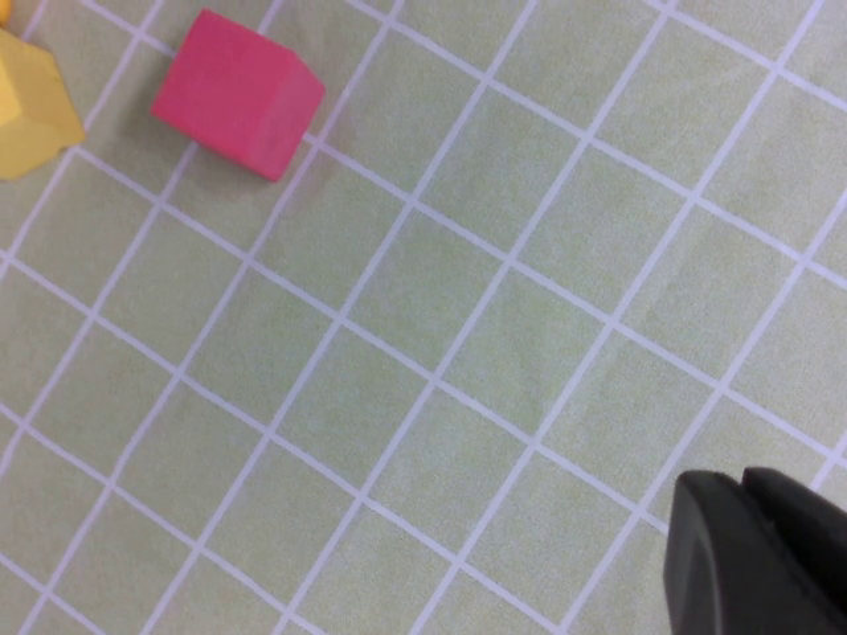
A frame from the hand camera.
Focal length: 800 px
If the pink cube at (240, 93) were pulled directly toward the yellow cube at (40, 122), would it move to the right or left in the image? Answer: left
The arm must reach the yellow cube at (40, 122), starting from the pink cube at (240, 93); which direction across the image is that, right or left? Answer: left
